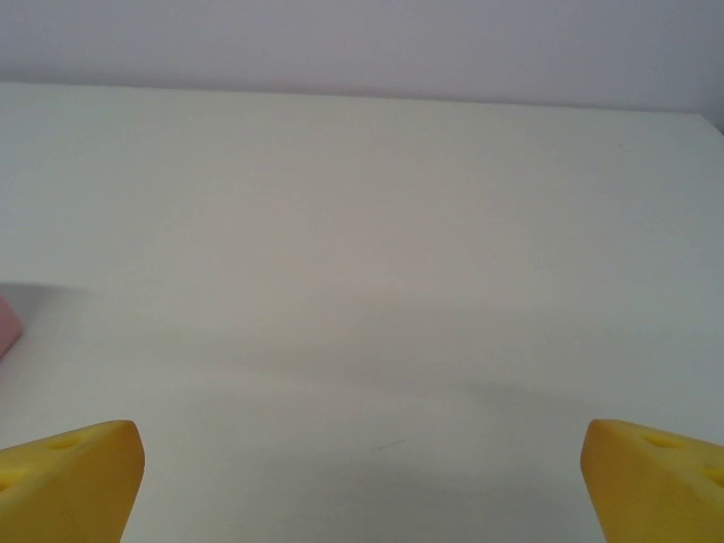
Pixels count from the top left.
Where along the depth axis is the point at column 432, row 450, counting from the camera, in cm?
18.1 cm from the camera.
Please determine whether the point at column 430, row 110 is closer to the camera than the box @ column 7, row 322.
no
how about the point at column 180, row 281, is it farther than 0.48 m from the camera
no
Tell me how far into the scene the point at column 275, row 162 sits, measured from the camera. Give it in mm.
354 mm, roughly.
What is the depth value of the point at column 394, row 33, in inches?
It's 17.1 in away.
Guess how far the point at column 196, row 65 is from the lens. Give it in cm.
Close to 48.4 cm.
